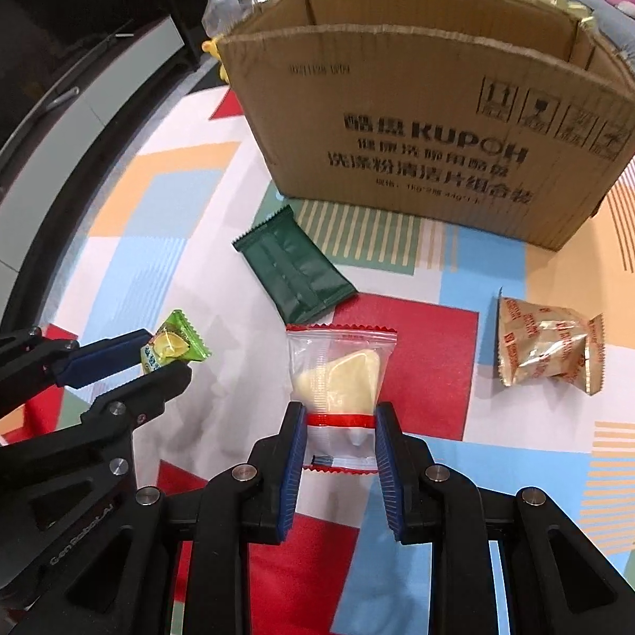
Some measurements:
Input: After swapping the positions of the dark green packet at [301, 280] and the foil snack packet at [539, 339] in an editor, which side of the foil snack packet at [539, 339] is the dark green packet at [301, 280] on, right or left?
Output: right
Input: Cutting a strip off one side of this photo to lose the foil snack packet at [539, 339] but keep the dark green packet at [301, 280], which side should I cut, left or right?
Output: right
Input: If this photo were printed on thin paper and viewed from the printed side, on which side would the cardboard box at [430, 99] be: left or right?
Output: right
